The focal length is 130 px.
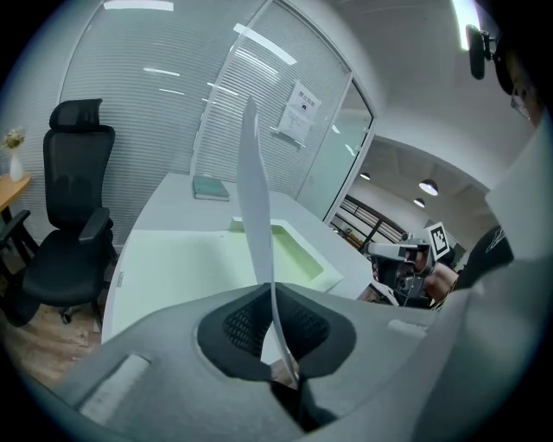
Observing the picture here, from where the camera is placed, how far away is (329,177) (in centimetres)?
168.7

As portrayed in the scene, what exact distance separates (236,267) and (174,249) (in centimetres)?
17.0

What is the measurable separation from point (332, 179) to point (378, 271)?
1.773m

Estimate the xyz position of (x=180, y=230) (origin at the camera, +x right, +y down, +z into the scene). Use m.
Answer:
(-0.290, 0.035, 0.349)

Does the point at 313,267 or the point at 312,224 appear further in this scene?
the point at 312,224

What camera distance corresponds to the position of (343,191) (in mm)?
2005

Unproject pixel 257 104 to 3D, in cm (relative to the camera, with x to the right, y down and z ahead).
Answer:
(-12.9, -84.8, 76.4)

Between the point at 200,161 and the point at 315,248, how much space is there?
0.918 meters

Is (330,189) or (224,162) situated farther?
(330,189)

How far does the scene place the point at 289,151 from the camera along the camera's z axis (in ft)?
3.722

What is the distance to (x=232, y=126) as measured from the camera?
2.552 feet

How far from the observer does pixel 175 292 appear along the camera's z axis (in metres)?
0.203

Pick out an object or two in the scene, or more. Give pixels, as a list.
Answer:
- sheet (256,203)

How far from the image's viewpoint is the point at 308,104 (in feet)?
3.026

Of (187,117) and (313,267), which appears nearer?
(313,267)

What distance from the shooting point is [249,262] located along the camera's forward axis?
0.358 meters

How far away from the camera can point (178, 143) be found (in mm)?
666

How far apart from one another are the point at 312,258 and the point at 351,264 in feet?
0.989
